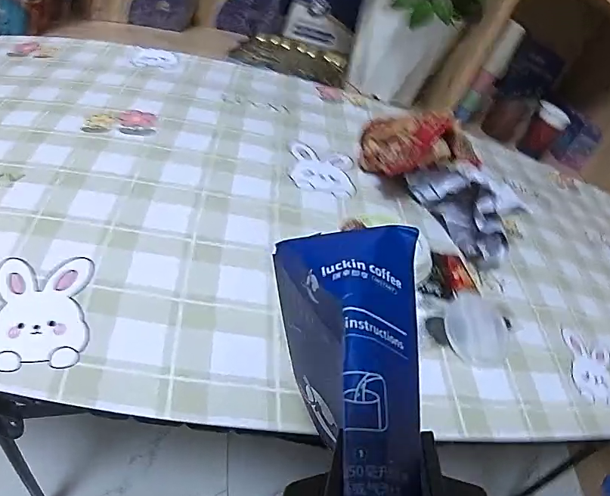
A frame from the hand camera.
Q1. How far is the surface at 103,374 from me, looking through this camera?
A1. I'd estimate 251 mm.

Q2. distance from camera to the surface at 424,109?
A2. The depth is 810 mm.

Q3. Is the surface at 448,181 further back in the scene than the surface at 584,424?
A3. Yes

